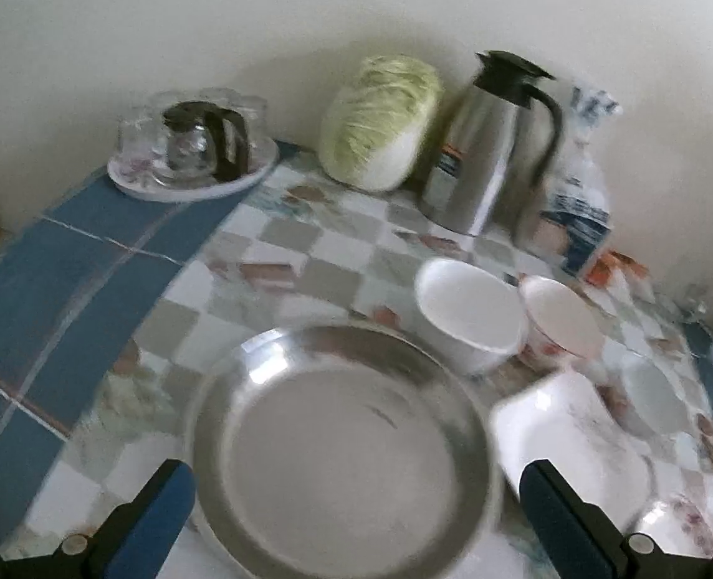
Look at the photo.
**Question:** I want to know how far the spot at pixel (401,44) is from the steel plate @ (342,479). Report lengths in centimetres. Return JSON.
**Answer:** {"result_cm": 60.3}

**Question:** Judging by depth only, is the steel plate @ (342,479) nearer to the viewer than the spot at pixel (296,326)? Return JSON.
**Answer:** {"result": true}

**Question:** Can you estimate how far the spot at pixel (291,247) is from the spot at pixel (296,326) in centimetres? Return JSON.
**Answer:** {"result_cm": 15.1}

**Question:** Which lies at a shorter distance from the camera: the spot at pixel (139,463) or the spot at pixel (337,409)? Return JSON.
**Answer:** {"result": "spot at pixel (139,463)"}

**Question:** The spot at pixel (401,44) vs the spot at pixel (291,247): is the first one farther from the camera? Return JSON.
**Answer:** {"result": true}

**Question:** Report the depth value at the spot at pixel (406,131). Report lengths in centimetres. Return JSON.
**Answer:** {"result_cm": 48.6}

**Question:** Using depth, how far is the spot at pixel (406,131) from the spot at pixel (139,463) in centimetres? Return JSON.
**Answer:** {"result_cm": 48.2}

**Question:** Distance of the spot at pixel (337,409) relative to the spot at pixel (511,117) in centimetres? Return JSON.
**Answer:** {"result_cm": 43.3}

